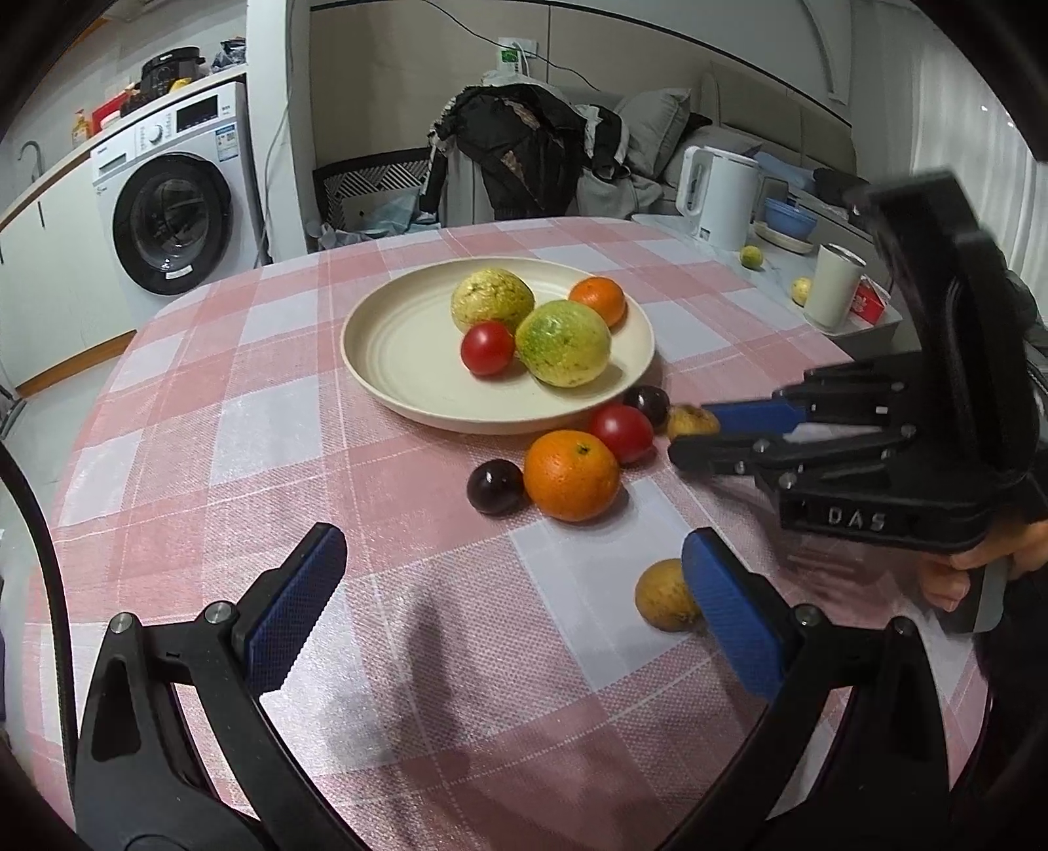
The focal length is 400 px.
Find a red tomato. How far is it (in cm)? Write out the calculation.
Location: (489, 344)
Edges: (466, 366), (508, 330)
Span in pixels = √((508 - 466)² + (366 - 330)²) = 55 px
Actual span ≈ 3.2 cm
Distance from the camera = focal length × actual span / span in pixels = 400 × 3.2 / 55 = 23.3 cm
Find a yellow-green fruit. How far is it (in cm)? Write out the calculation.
Location: (492, 294)
Edges: (451, 300), (533, 299)
Span in pixels = √((533 - 451)² + (300 - 299)²) = 82 px
Actual span ≈ 5.2 cm
Distance from the camera = focal length × actual span / span in pixels = 400 × 5.2 / 82 = 25.4 cm
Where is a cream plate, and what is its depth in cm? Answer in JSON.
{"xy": [401, 338], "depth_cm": 27.1}
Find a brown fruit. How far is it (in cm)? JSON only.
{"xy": [663, 601], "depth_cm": 12.5}
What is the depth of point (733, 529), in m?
0.17
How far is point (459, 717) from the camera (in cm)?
11.0
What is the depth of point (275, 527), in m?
0.16
